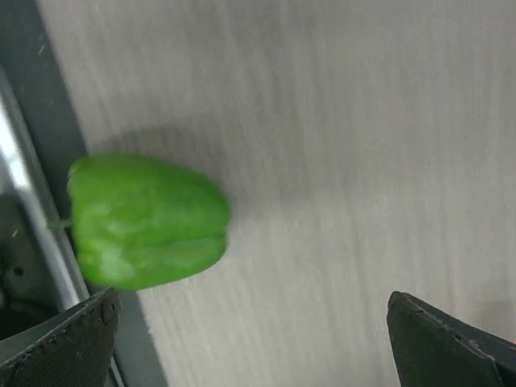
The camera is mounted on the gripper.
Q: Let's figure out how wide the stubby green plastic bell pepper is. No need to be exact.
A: approx. 83mm
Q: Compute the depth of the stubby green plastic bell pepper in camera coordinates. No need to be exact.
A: approx. 229mm
